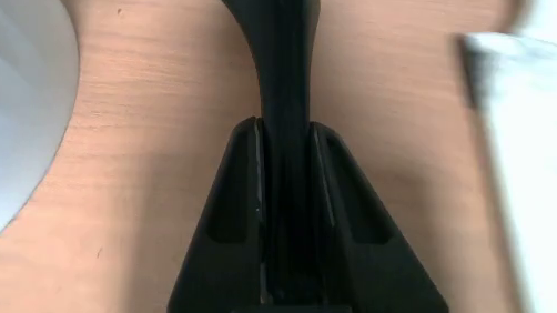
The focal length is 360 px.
From the camera's viewpoint, is point (190, 102) closer in than point (30, 87)? True or false? -> false
what is distance of point (459, 229) to the camera
Reply in plain English. -> That's 14.2 centimeters.
Please report the distance between the lens and point (102, 242). Reply in plain English. -> It's about 14.1 centimeters away.
How far from the camera would you say point (50, 64) is? Reply in plain English. -> Approximately 13.4 centimeters.
Distance of point (185, 56) from the lens? Reply in plain English. -> 15.6 centimeters from the camera.
Estimate the camera's range to point (453, 41). Reply in plain English. -> The camera is 15.7 centimeters from point (453, 41).
